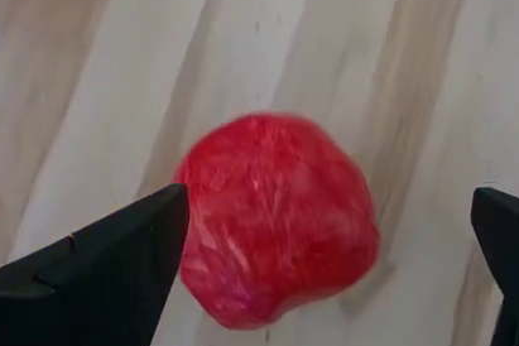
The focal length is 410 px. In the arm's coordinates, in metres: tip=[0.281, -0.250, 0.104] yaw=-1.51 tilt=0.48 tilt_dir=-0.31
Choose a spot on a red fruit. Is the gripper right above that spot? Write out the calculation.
Red fruit: at (280, 216)
Going straight down, the gripper lands at: (311, 196)
Gap right in the image ≈ -0.010 m
Gap up in the image ≈ -0.006 m
Image right, in the arm's axes = (cos(yaw), sin(yaw)) = (cos(-1.51), sin(-1.51)) = (0.061, -0.998)
Image up, in the arm's axes = (-sin(yaw), cos(yaw)) = (0.998, 0.061)
Move = gap right × image right + gap up × image up = -0.010 × (0.061, -0.998) + (-0.006) × (0.998, 0.061) = (-0.007, 0.010) m
Goal = tip + move = (0.281, -0.250) + (-0.007, 0.010) = (0.274, -0.240) m
Distance to move = √((-0.007)² + 0.010²) = 0.012 m
Lined up (within 0.02 m)? 0.012 < 0.02, so yes
